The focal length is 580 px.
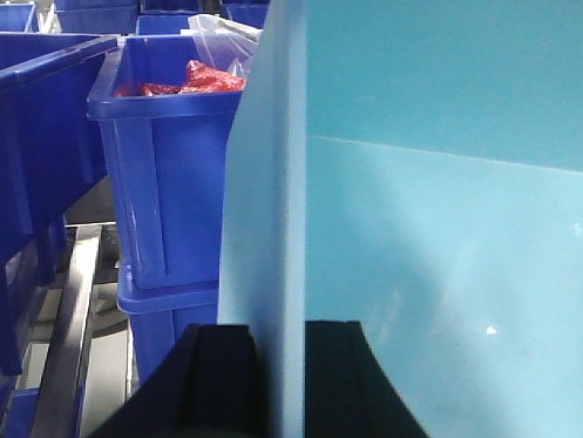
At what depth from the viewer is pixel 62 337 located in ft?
2.132

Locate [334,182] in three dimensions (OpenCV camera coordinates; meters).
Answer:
(0.017, -0.014, 0.225)

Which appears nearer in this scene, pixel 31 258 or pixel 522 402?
pixel 522 402

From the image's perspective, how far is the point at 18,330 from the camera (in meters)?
0.609

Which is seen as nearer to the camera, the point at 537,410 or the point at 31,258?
the point at 537,410

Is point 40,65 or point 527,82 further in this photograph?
point 40,65

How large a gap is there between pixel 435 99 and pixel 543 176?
0.209 ft

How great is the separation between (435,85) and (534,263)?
80mm

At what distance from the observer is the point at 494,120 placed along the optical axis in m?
0.235

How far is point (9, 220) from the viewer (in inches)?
20.84

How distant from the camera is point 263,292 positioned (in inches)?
4.80

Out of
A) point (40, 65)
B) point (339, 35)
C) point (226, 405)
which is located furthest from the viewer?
point (40, 65)

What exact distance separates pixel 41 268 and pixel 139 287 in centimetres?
25.2

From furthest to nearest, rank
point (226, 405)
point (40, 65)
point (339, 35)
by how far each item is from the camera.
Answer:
point (40, 65) → point (339, 35) → point (226, 405)

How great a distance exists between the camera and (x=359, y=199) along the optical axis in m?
0.225

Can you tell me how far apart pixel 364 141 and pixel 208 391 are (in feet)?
0.517

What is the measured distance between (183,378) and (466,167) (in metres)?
0.179

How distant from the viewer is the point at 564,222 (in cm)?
24.5

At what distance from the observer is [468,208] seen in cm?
23.4

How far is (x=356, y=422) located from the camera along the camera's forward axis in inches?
3.26

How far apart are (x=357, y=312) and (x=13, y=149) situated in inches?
16.96

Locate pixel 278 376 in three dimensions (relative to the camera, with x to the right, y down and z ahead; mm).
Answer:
(-2, 24, 91)

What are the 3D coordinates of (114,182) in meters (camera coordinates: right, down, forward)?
(-0.146, -0.030, 0.471)
